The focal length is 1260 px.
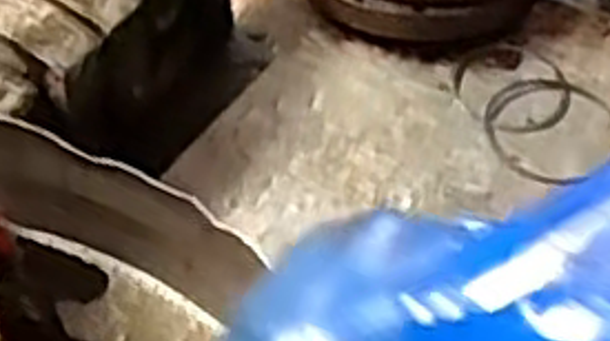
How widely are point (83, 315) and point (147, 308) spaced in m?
0.04

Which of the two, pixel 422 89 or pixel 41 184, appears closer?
pixel 41 184

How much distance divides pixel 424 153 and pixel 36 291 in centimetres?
58.9

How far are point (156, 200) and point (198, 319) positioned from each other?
7.4cm

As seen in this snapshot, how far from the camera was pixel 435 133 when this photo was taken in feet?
4.07

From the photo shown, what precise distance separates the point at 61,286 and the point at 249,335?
0.951 feet

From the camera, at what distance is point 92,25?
112.0 cm

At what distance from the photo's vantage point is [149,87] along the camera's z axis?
4.021 ft

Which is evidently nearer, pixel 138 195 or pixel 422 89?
pixel 138 195

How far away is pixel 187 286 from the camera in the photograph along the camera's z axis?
2.241 ft

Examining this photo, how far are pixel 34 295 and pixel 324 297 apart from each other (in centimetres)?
31.9

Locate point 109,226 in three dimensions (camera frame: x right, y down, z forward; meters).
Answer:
(-0.108, 0.031, 0.695)

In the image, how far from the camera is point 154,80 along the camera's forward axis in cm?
122.8

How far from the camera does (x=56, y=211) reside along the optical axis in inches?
27.79

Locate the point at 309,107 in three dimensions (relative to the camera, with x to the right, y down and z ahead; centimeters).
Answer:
(0.4, -6.1, 122.8)

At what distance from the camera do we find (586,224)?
1.233ft

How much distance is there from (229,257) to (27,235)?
0.15 m

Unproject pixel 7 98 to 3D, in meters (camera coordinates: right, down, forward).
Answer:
(-0.247, -0.060, 1.053)

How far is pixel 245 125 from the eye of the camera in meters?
1.20

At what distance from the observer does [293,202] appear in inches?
45.84
